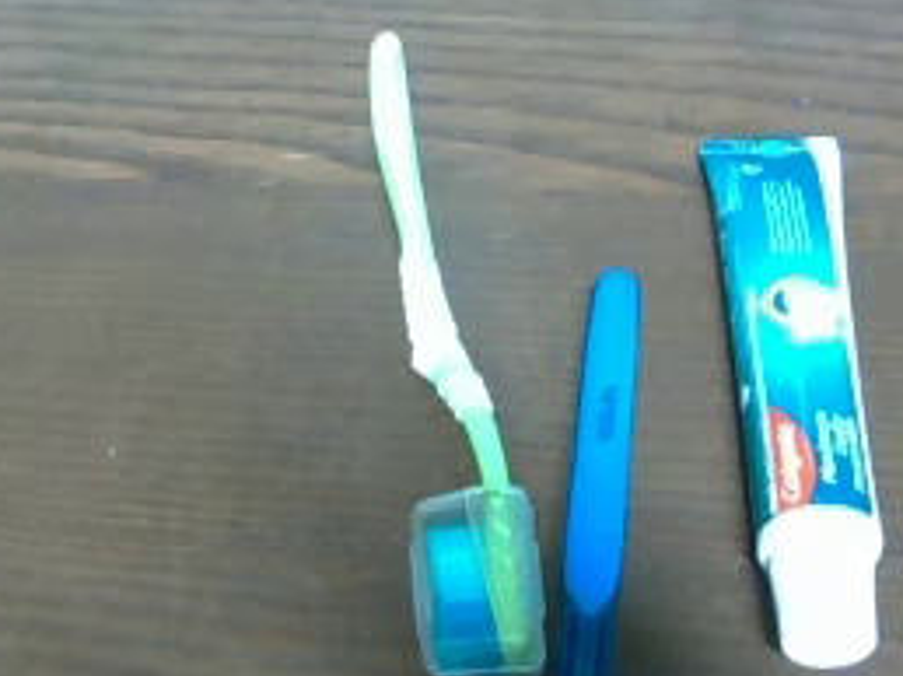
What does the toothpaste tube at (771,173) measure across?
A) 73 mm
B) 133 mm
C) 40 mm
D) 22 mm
D) 22 mm
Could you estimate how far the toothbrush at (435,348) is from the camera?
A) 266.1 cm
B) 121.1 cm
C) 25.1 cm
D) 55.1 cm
C) 25.1 cm
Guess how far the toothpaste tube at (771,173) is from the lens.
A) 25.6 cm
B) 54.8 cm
A) 25.6 cm
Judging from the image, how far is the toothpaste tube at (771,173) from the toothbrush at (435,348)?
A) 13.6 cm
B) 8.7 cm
B) 8.7 cm
